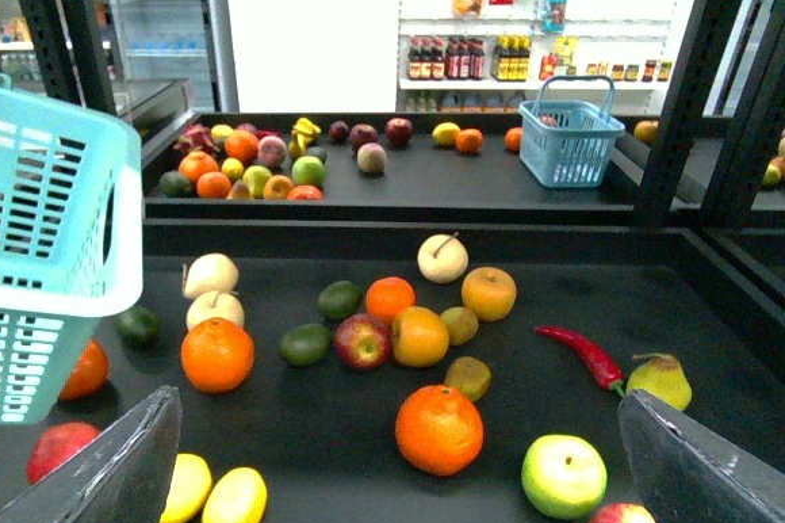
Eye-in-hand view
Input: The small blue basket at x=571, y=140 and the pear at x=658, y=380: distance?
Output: It's about 0.961 metres.
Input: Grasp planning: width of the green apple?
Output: I'd say 0.083 metres.
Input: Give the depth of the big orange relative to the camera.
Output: It's 0.577 metres away.
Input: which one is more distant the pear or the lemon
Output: The pear is more distant.
